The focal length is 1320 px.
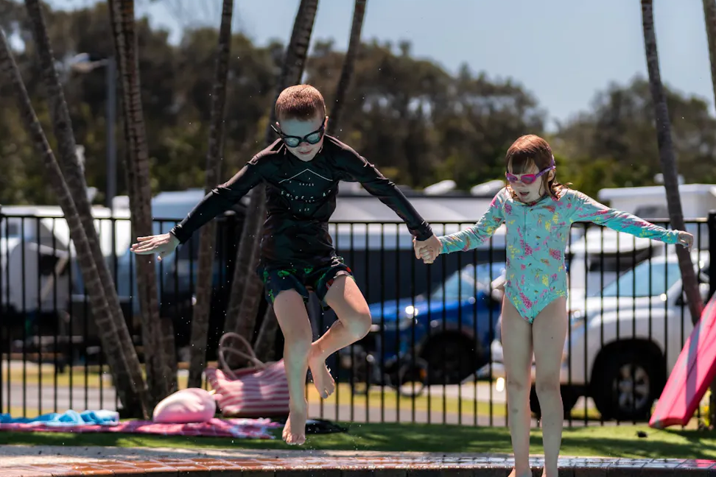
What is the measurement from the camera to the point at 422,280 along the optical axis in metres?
22.2

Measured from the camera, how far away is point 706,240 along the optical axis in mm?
16465

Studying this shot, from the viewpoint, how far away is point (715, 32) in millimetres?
9945

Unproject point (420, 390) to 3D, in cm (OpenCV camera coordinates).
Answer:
(74, 182, 1574)

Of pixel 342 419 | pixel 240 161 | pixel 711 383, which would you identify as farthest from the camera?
pixel 240 161

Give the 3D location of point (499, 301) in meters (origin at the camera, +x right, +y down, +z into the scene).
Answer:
(1.64, 0.73, 15.18)

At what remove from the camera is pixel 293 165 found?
6453 millimetres

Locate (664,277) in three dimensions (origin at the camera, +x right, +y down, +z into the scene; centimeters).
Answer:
(316, 41, 1352)

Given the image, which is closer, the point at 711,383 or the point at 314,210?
the point at 314,210

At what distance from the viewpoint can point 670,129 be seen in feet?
34.8

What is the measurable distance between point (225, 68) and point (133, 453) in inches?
148

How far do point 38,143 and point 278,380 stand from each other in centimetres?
272

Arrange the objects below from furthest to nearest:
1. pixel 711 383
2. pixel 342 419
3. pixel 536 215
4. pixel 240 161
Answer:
pixel 240 161, pixel 342 419, pixel 711 383, pixel 536 215

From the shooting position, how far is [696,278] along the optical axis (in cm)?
1071

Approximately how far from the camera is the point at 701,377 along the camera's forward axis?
31.9ft

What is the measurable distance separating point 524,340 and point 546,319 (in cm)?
16

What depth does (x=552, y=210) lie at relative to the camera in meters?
6.36

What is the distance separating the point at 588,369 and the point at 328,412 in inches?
113

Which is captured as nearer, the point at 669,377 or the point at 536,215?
the point at 536,215

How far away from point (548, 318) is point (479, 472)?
194 centimetres

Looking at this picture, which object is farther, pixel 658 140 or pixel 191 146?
pixel 191 146

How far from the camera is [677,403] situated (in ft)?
32.2

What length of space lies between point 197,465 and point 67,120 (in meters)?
3.73
